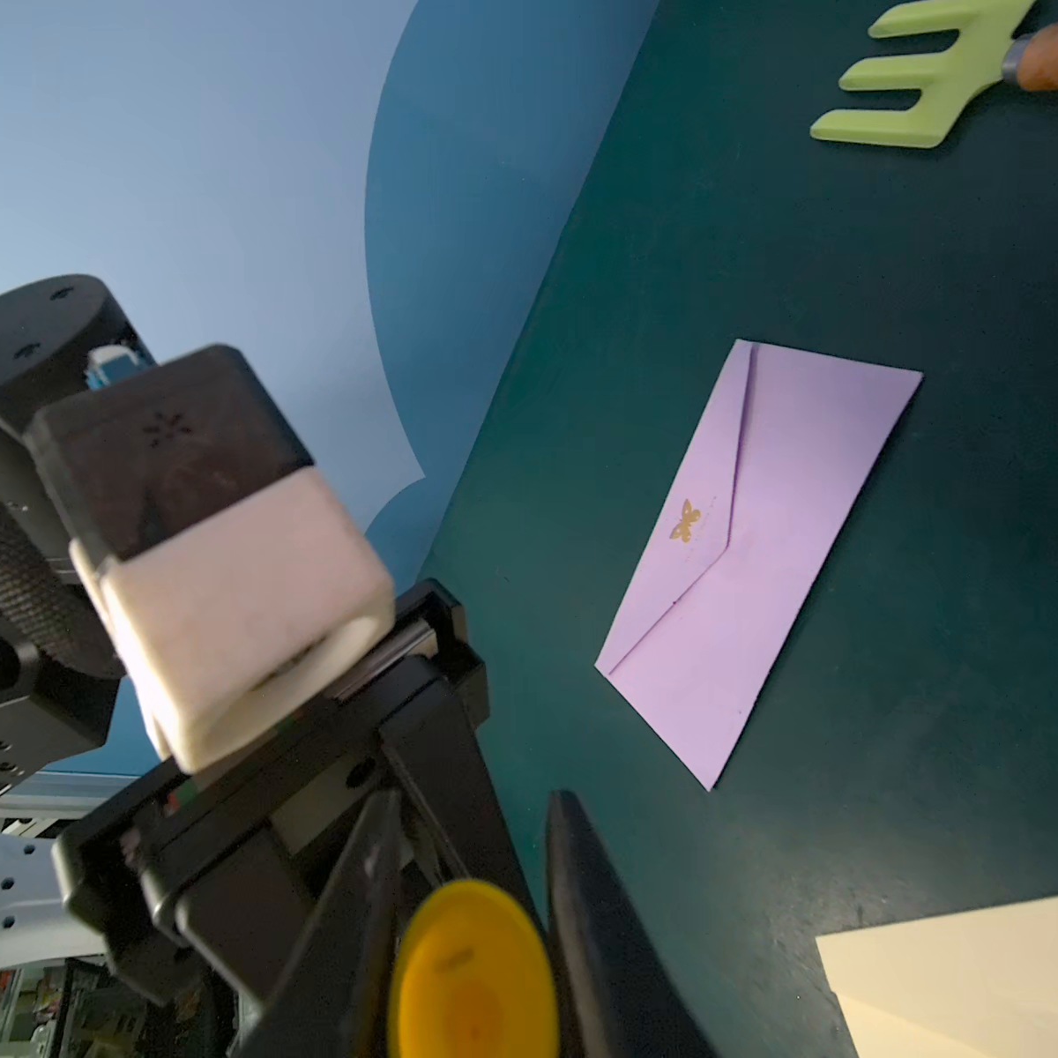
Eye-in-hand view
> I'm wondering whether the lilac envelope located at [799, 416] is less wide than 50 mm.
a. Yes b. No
b
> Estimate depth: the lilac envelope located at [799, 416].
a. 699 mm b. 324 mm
b
